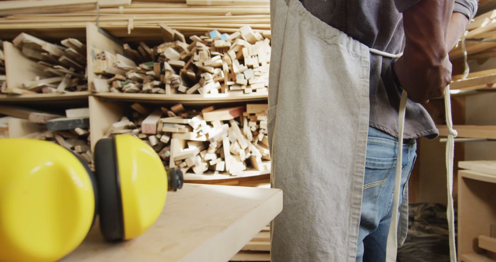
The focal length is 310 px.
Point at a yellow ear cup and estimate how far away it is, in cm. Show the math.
Position in the image: (139, 184)
Edges: (135, 137), (143, 231)
Apparent size = √((143 − 135)² + (231 − 137)²) = 94 px
True size ≈ 8.9 cm
Distance = focal length × true size ÷ apparent size = 310 × 8.9 ÷ 94 = 29.4 cm
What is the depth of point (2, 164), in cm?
24.9
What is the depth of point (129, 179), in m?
0.280
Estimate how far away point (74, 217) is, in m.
0.263
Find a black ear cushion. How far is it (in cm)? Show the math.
Position in the image: (109, 190)
Edges: (104, 139), (113, 240)
Apparent size = √((113 − 104)² + (240 − 139)²) = 101 px
True size ≈ 9.3 cm
Distance = focal length × true size ÷ apparent size = 310 × 9.3 ÷ 101 = 28.5 cm
